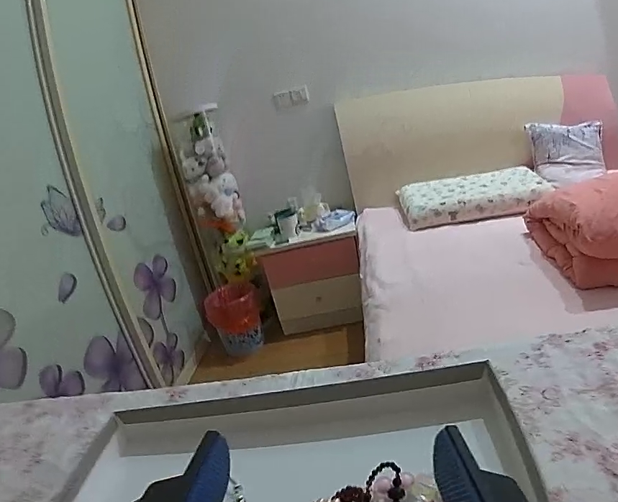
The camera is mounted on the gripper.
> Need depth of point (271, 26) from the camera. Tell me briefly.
The depth of point (271, 26) is 80.8 inches.
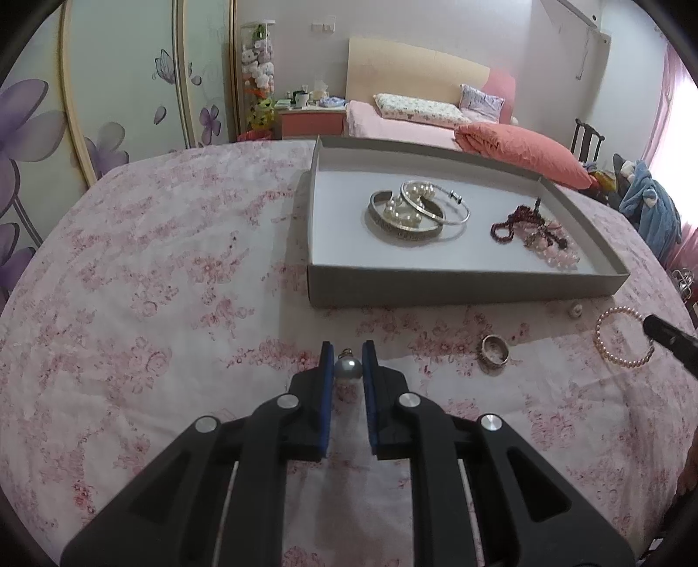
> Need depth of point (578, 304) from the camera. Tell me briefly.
The depth of point (578, 304) is 6.9 inches.
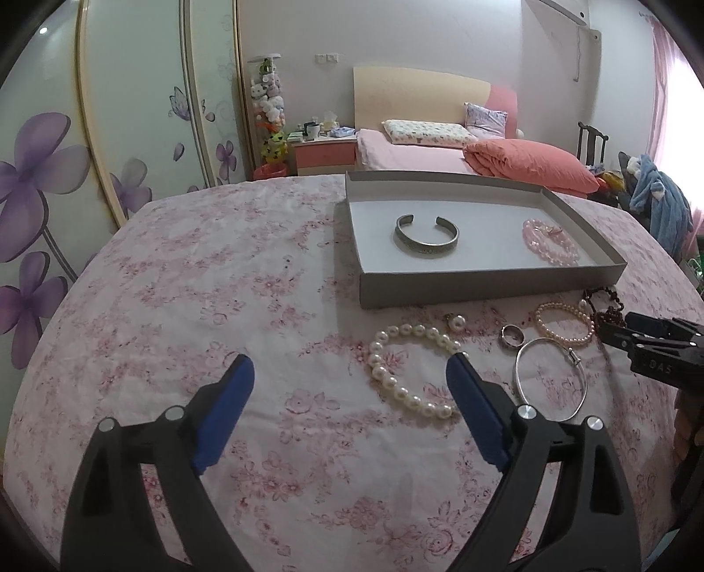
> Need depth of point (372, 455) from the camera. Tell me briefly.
The depth of point (372, 455) is 4.9 inches.
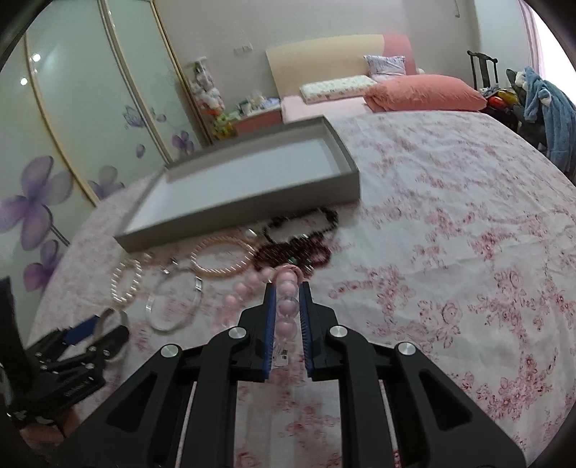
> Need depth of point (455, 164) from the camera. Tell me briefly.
The depth of point (455, 164) is 8.6 inches.
